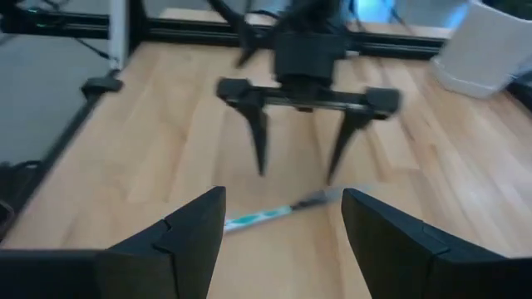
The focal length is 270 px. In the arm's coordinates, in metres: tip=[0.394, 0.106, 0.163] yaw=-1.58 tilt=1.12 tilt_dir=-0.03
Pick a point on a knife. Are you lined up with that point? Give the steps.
Knife: at (283, 210)
Spot straight below the gripper: below the image
Offset right in the image: about 0.019 m
Offset up in the image: about 0.100 m
Image right, in the arm's axes = (cos(yaw), sin(yaw)) = (cos(-1.58), sin(-1.58)) = (-0.009, -1.000)
Image up, in the arm's axes = (-sin(yaw), cos(yaw)) = (1.000, -0.009)
Move = offset right * image right + offset up * image up = 0.019 * (-0.009, -1.000) + 0.100 * (1.000, -0.009) = (0.100, -0.020) m
Target = tip + move = (0.394, 0.106) + (0.100, -0.020) = (0.494, 0.086) m
Length of the move = sqrt(0.100^2 + (-0.020)^2) = 0.102 m
Lined up (within 0.02 m)? 0.102 >= 0.02, so no
